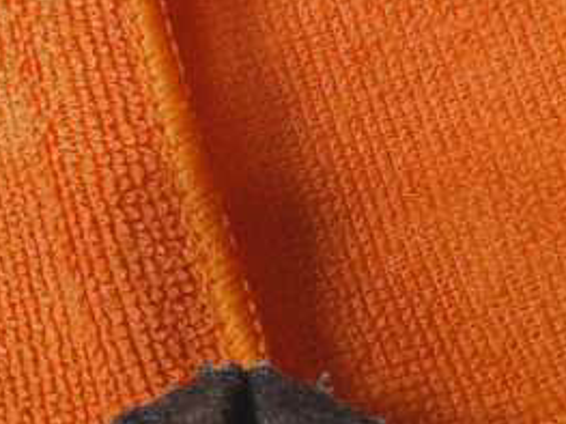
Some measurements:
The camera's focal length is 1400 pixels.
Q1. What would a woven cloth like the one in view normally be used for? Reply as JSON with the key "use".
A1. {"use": "wiping or drying things"}

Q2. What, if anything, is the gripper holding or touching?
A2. The dark gripper tip at the bottom seems to be touching or very close to the orange fabric, but it isn't clear whether it's gripping it.

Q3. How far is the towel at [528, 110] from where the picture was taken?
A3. 18.6 cm

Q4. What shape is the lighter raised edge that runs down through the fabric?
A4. It is a long, narrow strip that slants down to the right.

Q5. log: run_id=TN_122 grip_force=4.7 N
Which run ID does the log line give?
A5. The log line gives the run ID as TN_122.

